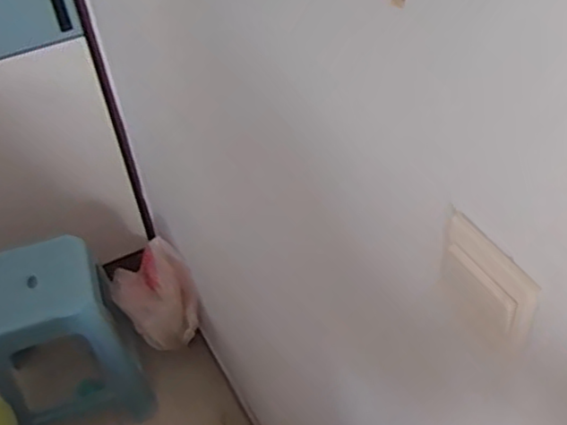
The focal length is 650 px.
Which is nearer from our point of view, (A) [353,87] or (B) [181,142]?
(A) [353,87]

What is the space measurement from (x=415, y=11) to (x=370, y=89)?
0.571 ft

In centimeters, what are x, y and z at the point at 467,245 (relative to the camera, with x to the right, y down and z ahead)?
(13.5, 2.4, 47.5)

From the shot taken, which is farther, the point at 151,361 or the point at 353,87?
the point at 151,361

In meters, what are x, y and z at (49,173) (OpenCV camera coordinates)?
(-0.672, -0.113, 1.920)

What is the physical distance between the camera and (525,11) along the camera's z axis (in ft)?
3.808

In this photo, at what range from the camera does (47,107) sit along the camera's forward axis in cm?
176.6

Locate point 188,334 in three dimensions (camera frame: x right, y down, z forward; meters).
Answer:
(-0.253, 0.326, 1.760)

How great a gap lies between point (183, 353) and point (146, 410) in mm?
183

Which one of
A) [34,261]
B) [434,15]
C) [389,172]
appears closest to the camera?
[434,15]

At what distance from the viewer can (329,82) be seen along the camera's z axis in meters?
1.260

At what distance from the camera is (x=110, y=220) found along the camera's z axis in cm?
203.6

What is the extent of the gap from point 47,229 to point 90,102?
17.33 inches

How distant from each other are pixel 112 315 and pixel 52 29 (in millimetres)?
761

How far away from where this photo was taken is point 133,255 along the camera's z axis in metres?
2.059

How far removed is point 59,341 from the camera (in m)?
1.938

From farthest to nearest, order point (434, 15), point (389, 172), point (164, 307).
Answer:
point (164, 307) → point (389, 172) → point (434, 15)

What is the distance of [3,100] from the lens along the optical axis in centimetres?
170.7

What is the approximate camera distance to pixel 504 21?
117.3 centimetres

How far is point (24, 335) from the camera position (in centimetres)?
152.8

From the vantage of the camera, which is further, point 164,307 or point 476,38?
point 164,307

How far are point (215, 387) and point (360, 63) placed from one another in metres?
0.959

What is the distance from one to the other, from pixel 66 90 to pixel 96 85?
0.076m
